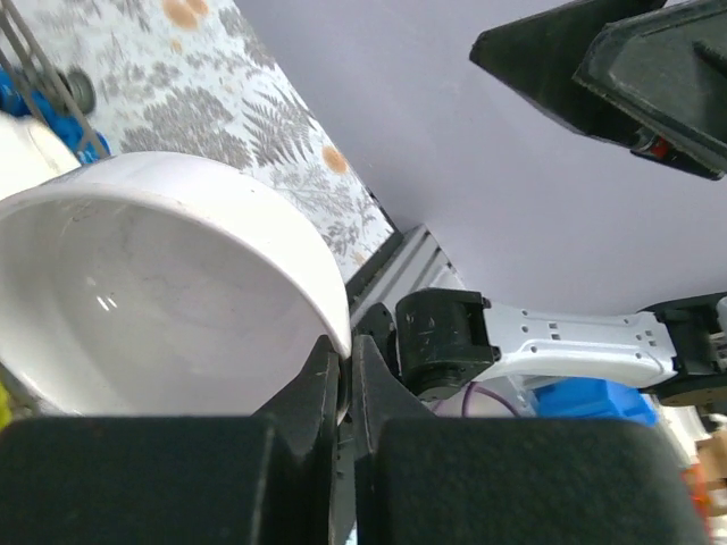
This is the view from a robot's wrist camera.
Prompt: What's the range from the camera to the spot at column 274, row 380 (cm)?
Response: 17.9cm

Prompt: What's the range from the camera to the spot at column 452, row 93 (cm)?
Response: 64.3cm

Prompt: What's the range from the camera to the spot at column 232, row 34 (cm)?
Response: 58.9cm

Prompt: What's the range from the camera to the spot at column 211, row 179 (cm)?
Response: 12.0cm

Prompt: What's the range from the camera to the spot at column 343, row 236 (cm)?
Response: 58.5cm

